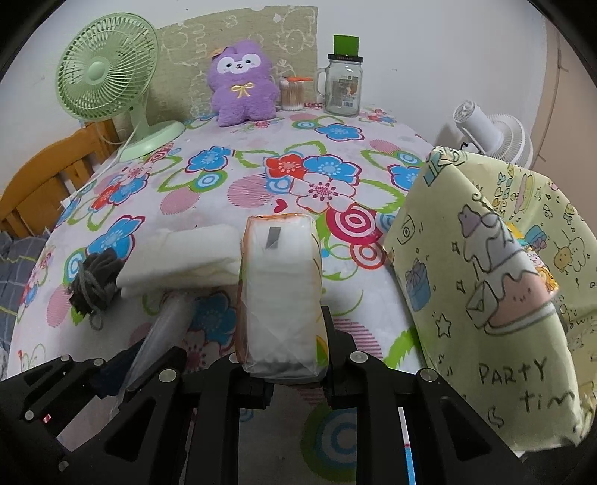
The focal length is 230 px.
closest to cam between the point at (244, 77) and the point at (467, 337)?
point at (467, 337)
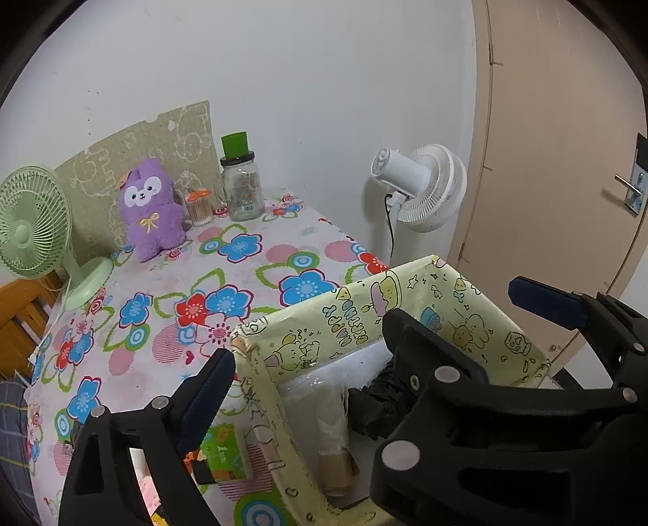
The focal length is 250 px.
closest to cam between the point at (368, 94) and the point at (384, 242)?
point at (368, 94)
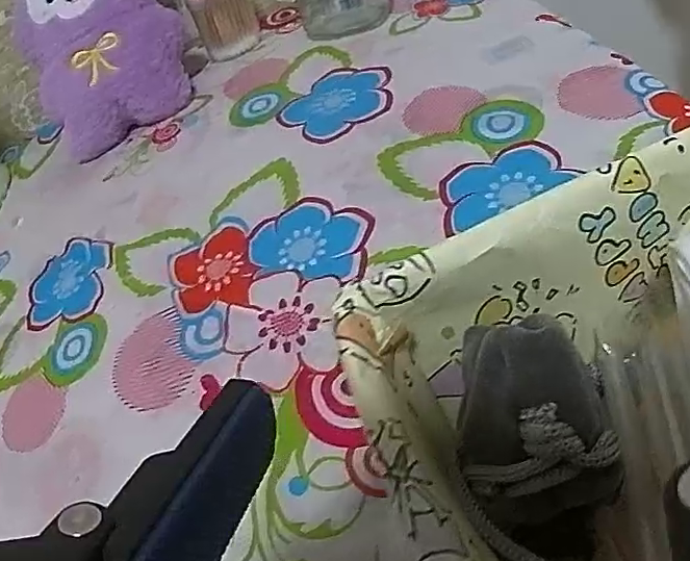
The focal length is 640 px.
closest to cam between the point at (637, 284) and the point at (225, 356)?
point at (637, 284)
